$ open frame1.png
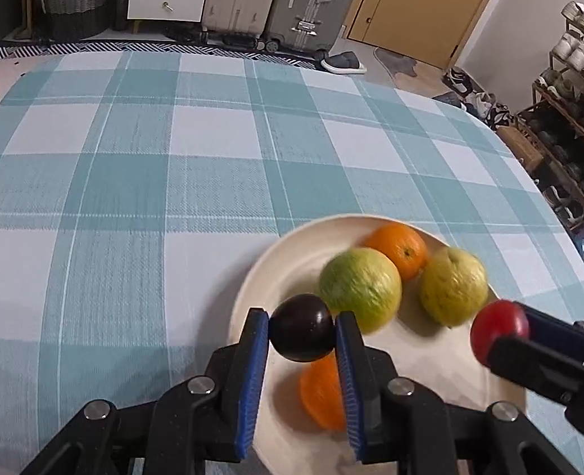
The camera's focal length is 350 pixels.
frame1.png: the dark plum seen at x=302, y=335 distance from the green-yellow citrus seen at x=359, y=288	5.5 cm.
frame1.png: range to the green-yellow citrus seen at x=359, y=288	16.6 cm.
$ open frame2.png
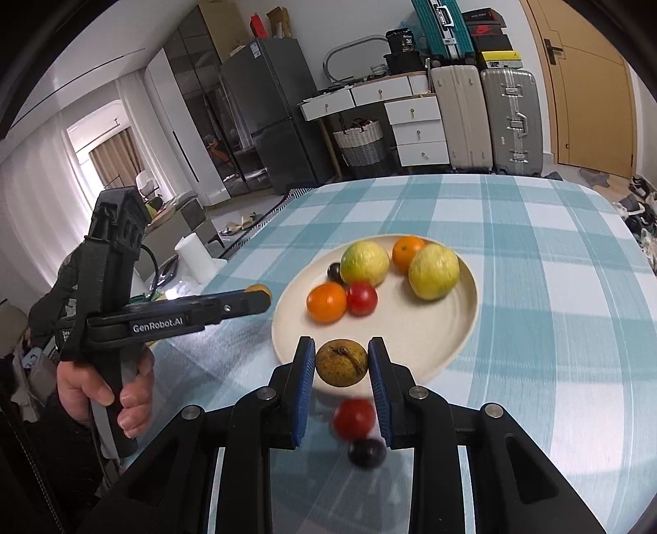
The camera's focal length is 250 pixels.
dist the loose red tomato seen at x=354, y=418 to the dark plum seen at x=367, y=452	2.5 cm.
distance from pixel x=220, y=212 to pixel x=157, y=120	172.8 cm.
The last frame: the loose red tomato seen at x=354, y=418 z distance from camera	14.7 cm.
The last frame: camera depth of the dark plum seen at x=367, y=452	13.0 cm.
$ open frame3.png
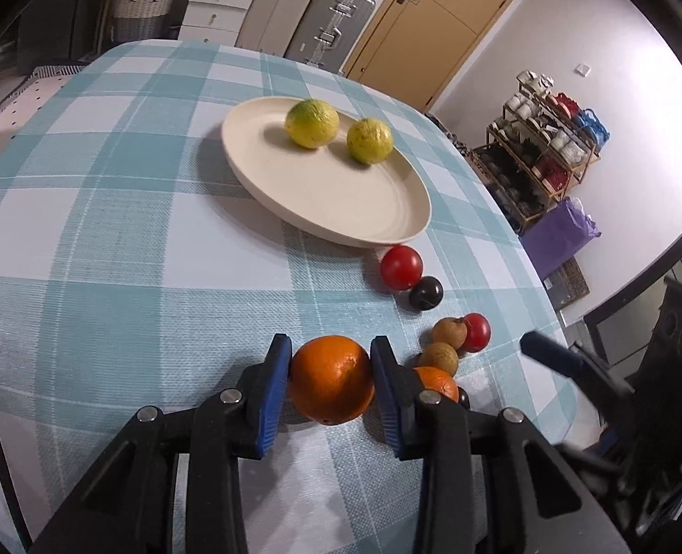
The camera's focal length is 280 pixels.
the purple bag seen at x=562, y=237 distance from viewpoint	114.0 cm.
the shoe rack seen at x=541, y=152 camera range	127.7 cm.
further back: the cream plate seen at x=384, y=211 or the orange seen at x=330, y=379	The cream plate.
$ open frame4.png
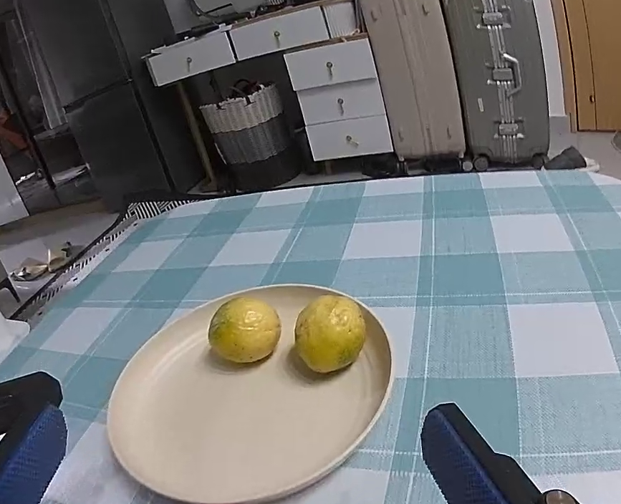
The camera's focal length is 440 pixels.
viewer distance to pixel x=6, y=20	183.9 cm.
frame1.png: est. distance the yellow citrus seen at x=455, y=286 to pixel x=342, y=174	14.5 cm.
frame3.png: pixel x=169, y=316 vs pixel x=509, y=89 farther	Pixel x=509, y=89.
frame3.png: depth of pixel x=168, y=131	18.5 cm.
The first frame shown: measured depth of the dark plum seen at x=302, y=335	12.0 cm.
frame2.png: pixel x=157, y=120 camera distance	209.4 cm.
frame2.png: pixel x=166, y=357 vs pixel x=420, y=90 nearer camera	Pixel x=166, y=357.
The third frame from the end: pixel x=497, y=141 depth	111.1 cm.
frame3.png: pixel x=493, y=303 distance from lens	26.7 cm.
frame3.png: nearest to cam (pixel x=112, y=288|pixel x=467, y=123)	Pixel x=112, y=288.
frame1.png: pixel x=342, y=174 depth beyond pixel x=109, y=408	21.9 cm.
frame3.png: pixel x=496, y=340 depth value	23.8 cm.
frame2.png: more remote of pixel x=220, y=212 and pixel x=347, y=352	Pixel x=220, y=212.
